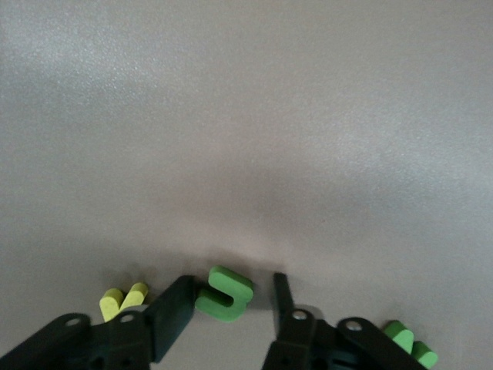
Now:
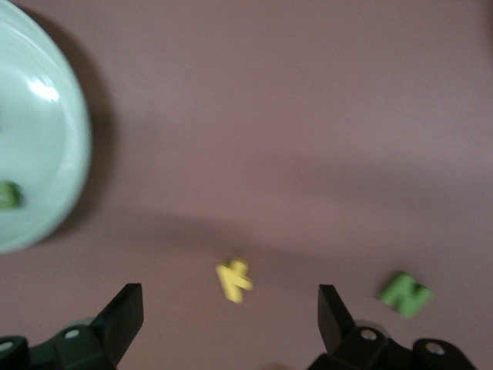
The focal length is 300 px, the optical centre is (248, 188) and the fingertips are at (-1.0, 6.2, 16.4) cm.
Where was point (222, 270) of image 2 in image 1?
[103, 302]
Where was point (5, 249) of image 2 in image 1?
out of view
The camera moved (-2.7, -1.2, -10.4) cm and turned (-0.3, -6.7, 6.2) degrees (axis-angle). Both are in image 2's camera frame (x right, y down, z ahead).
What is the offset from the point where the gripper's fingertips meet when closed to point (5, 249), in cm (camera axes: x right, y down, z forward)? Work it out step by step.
Same point in image 1: out of view, so can't triangulate
Depth by eye ≈ 23.6 cm
Right of the camera ≈ -19.4 cm
Down from the camera ≈ 4.9 cm
Offset = (right, down, depth) - fingertips = (-19.4, 4.9, 23.6) - (-1.0, 6.2, 16.4) = (-18.4, -1.3, 7.2) cm
Would the fingertips close on that exact spot? no
